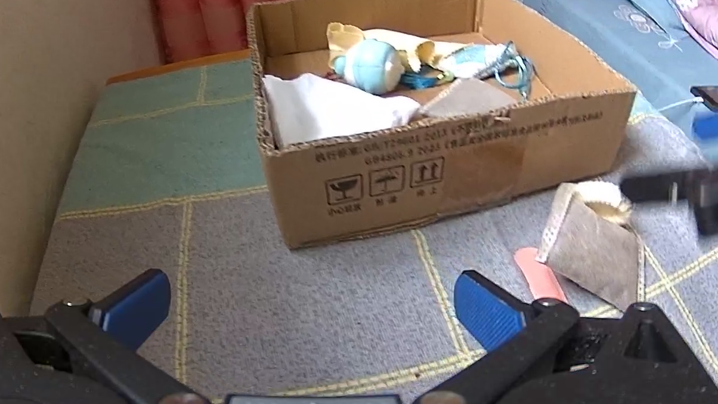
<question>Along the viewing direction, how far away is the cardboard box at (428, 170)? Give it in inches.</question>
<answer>9.7 inches</answer>
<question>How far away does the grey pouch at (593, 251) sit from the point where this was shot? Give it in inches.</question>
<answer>8.4 inches</answer>
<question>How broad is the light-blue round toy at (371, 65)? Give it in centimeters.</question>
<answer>4.9 centimeters</answer>
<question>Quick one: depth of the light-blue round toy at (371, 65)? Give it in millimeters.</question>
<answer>342 millimeters</answer>
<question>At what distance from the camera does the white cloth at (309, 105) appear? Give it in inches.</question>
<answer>13.5 inches</answer>
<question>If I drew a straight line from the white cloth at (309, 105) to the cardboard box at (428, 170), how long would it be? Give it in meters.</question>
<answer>0.128 meters</answer>
